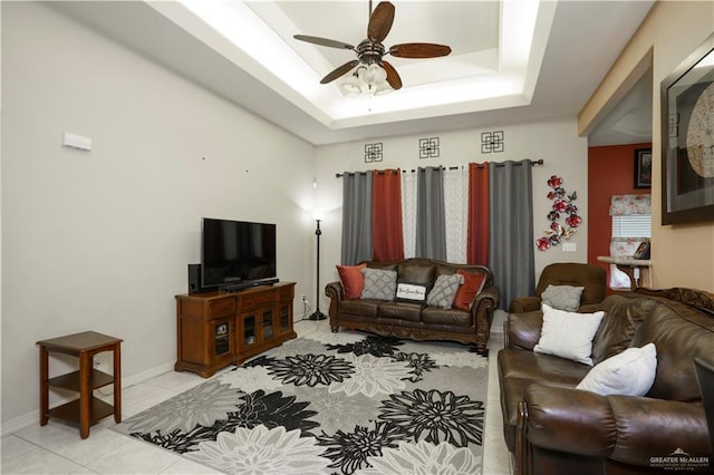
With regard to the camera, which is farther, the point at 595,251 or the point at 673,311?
the point at 595,251

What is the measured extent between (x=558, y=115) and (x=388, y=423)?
418 centimetres

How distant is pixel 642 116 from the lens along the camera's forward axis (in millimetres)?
4582

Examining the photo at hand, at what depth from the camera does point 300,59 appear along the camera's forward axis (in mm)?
3820

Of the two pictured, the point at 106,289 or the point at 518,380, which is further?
the point at 106,289

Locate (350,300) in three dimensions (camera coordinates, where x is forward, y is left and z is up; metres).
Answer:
(4.56, 0.08, -0.82)

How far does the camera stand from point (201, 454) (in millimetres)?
2055

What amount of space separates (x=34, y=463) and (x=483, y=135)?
5.34 meters

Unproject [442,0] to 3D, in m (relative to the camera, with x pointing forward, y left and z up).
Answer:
(3.07, -0.75, 2.07)

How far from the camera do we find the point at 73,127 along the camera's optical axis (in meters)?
2.57

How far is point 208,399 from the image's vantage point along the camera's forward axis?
8.96 ft

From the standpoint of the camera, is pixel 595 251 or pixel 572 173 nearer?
pixel 572 173

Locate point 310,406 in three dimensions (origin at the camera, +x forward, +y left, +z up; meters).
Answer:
(2.65, 0.35, -1.27)

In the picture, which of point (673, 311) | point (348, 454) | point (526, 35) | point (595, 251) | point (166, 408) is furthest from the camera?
point (595, 251)

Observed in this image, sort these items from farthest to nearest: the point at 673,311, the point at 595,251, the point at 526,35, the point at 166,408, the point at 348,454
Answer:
the point at 595,251 > the point at 526,35 > the point at 166,408 > the point at 348,454 > the point at 673,311

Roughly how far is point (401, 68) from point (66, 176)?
3.49 m

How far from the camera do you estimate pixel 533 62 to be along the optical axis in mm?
3279

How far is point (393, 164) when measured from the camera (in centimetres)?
536

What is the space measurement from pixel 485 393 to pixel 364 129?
12.0 ft

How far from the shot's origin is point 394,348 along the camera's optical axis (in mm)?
4035

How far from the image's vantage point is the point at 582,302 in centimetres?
364

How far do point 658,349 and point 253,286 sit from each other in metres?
3.44

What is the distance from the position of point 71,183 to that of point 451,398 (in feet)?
10.9
